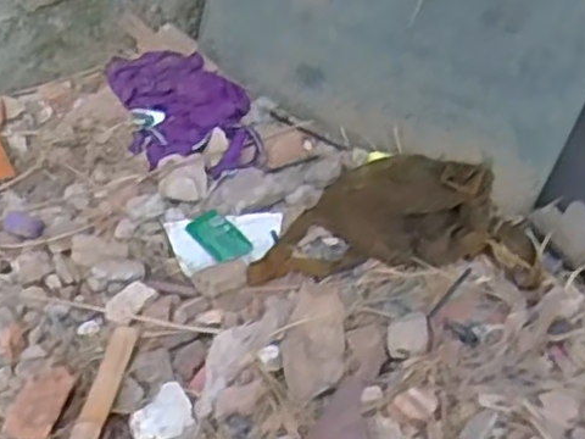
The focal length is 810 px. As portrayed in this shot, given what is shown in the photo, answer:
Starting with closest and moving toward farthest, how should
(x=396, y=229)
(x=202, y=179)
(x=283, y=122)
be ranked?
(x=396, y=229) < (x=202, y=179) < (x=283, y=122)

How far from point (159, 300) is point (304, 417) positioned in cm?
24.8

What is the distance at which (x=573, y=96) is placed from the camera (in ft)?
3.442

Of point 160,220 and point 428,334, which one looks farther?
point 160,220

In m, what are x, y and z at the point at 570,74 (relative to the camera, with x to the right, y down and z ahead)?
(0.354, -0.184, 1.042)

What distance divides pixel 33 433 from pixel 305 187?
1.725ft

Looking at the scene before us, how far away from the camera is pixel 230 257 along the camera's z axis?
3.588 ft

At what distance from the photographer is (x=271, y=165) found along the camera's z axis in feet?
4.157

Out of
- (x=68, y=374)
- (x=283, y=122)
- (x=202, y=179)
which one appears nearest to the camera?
(x=68, y=374)

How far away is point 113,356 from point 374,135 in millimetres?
538

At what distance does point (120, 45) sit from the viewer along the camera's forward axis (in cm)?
145.2

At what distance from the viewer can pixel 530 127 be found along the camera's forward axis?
3.572 ft

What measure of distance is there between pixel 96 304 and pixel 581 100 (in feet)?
2.205

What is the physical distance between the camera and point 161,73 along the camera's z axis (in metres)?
1.388

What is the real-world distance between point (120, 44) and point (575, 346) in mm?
933

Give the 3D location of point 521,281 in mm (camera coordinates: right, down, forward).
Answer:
(296, 80, 1060)

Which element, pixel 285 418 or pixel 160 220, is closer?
pixel 285 418

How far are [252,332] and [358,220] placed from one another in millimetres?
232

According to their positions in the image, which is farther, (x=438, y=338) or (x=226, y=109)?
(x=226, y=109)

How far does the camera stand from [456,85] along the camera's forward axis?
3.768 feet

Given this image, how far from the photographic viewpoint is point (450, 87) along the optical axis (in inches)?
45.40

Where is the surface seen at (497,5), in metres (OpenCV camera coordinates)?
(0.270, -0.281, 1.072)

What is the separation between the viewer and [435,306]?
101.3 cm
